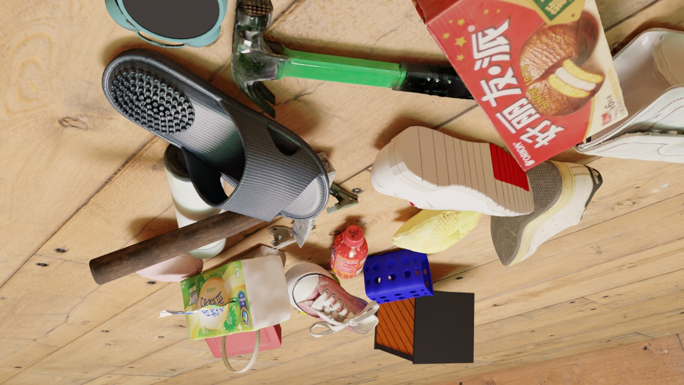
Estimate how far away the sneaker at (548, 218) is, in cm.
75.8
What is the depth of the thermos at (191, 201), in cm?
64.6
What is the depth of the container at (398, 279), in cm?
94.2
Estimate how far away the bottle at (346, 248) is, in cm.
83.6
